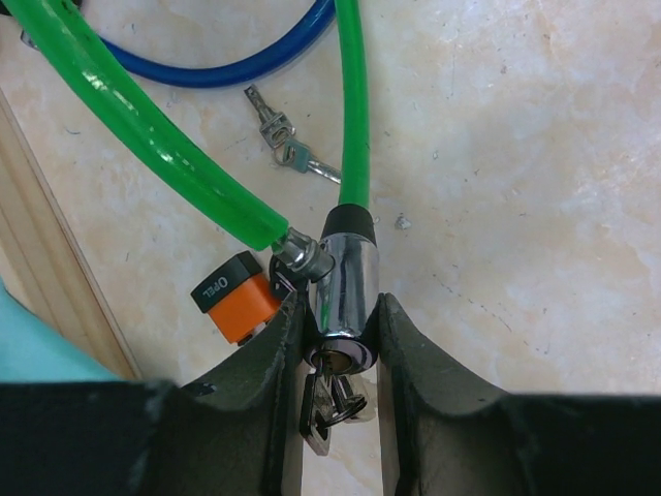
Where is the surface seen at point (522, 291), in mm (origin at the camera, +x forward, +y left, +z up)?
(220, -96, -22)

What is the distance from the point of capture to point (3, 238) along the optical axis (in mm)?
305

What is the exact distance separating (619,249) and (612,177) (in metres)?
0.033

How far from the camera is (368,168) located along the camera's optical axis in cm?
17.4

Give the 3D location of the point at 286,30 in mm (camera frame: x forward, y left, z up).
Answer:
(254, 25, 124)

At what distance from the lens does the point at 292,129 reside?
25.8cm

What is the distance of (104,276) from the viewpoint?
1.117ft

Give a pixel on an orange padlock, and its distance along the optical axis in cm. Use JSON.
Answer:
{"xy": [234, 298], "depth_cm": 26.5}

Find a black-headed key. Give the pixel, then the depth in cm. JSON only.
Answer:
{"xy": [323, 407], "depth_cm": 12.7}

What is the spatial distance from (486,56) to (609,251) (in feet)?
0.358

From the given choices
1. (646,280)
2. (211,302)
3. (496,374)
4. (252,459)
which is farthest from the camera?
(211,302)

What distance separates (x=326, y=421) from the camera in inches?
5.07

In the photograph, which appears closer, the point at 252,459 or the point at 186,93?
the point at 252,459

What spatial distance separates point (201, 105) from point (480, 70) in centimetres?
17.0

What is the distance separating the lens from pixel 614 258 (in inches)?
7.92

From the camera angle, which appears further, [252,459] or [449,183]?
[449,183]

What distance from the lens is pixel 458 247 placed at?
230mm

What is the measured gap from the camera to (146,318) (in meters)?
0.328

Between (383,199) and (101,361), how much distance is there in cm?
23.0
